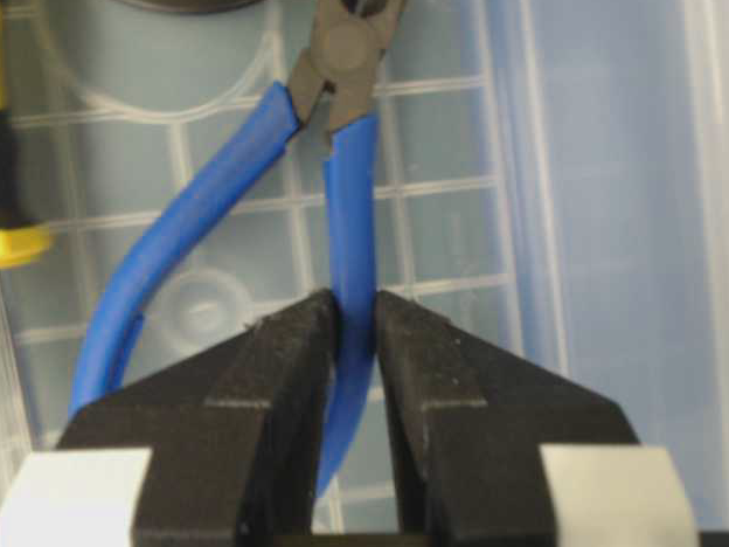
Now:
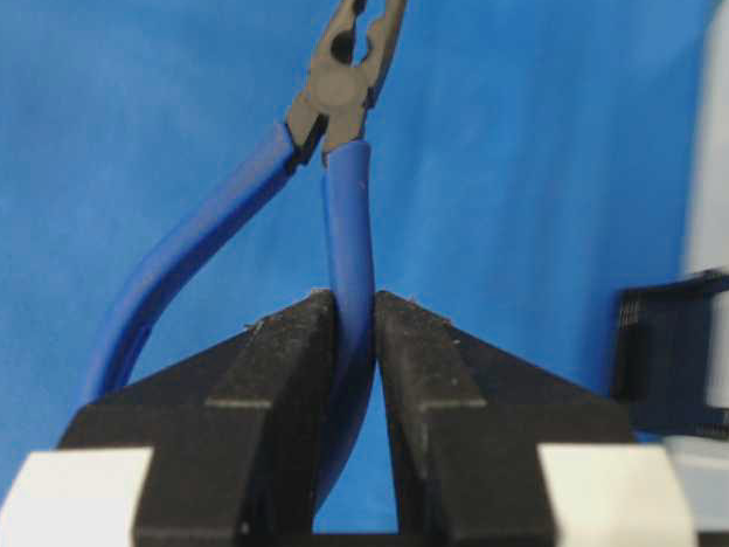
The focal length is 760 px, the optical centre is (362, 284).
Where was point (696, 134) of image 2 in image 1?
out of view
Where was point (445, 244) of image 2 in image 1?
out of view
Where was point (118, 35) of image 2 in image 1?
out of view
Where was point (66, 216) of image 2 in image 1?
out of view
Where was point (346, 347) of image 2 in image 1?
moved
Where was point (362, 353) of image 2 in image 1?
moved
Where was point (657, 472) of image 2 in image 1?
on the gripper
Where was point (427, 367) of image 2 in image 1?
on the gripper
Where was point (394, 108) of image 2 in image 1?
out of view
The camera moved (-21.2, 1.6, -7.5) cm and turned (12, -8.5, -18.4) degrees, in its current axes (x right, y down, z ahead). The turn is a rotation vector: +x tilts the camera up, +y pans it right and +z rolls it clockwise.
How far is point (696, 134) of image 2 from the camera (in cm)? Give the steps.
Same point in image 1: out of view, so can't triangulate
Estimated depth ≈ 27.9 cm
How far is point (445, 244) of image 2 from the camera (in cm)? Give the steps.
Same point in image 1: out of view, so can't triangulate
Estimated depth ≈ 27.8 cm
